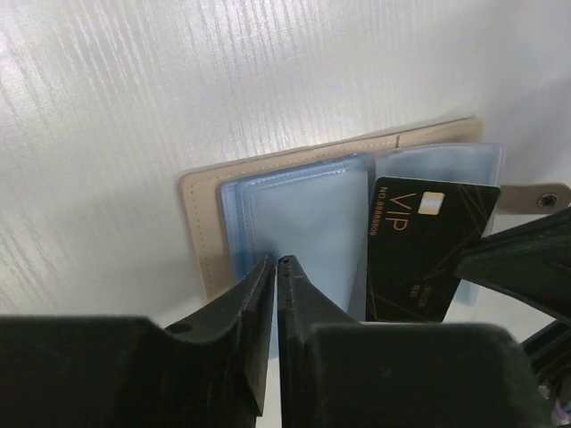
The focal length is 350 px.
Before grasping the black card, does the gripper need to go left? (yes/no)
No
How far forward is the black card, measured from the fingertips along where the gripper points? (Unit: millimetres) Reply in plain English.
The black card lies ahead of the gripper tips, along the gripper axis, by 19 mm.
